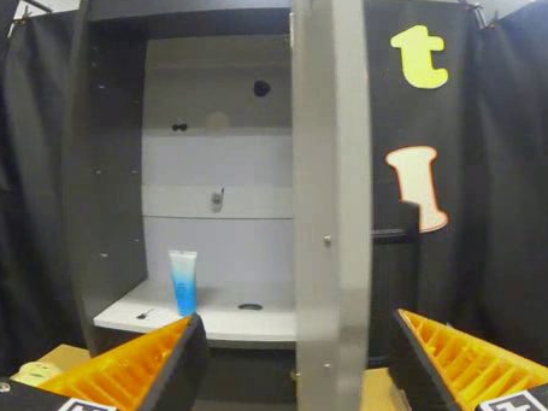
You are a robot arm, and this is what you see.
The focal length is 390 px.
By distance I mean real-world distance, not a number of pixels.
- How far do you reckon point (524,194) is from point (466,163)? Round it.
- 21 cm
- Please compare point (265,277) and point (80,403) and say which is nearer to the camera.
- point (80,403)
- Find how much deeper point (379,57) is than point (525,242) in this image. Round it.
- 14 cm
- How far from the camera would you say point (440,37) is? Round it.
- 101 cm
- how far between point (440,37) and point (265,277)
Round it.
- 92 cm
